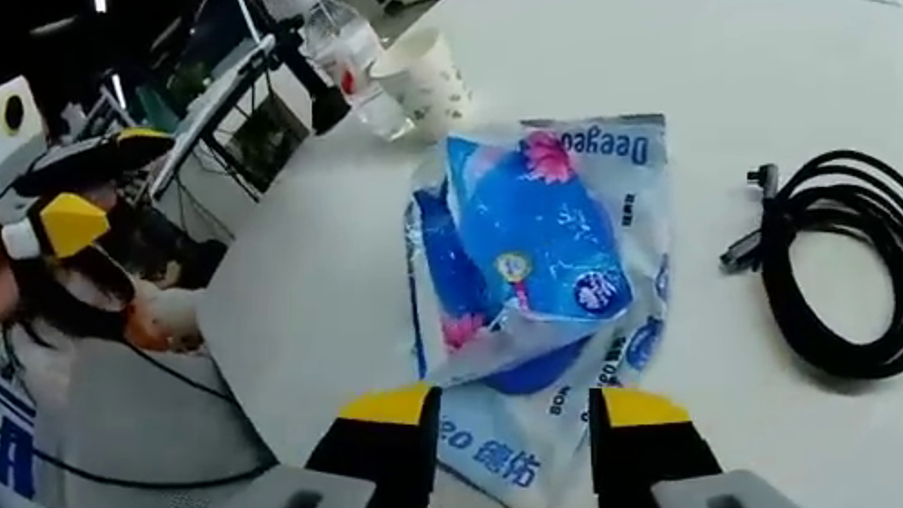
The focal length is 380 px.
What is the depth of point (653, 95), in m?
0.259
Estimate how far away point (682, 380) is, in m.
0.141
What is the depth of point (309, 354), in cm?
23.8
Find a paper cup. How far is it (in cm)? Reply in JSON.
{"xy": [419, 75], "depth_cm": 26.9}
